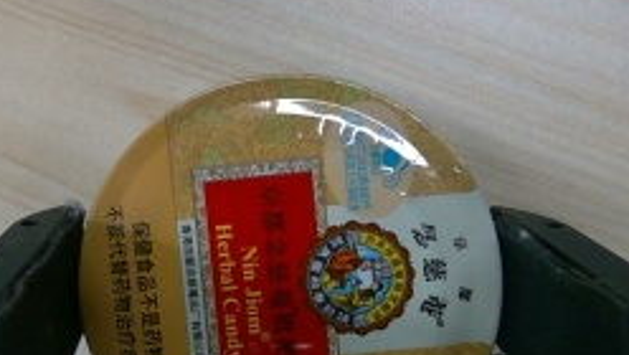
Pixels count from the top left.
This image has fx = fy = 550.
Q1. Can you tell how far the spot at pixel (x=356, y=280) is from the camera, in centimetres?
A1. Its depth is about 7.8 centimetres.

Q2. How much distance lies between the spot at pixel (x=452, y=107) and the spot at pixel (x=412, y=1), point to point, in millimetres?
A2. Approximately 24 millimetres.

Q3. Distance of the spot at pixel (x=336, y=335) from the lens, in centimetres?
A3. 7.8 centimetres or so.

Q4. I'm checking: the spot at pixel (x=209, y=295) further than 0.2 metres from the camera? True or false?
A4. false

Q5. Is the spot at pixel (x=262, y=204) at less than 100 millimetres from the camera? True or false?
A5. true

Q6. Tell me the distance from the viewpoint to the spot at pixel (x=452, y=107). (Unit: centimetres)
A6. Maybe 12.1 centimetres.

